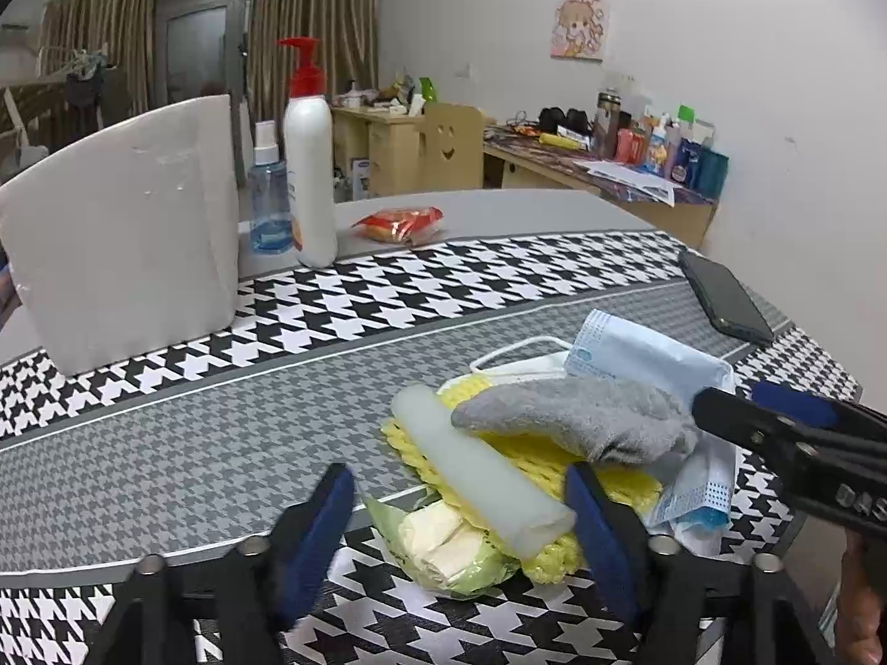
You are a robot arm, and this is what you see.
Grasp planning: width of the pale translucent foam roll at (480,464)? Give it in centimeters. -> 2.1
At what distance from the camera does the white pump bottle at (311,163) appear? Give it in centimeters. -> 24.6
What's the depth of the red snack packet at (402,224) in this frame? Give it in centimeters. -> 33.7
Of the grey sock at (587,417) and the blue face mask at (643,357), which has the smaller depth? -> grey sock
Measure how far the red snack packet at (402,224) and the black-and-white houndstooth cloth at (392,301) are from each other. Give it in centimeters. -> 10.5
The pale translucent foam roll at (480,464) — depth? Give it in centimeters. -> 12.9
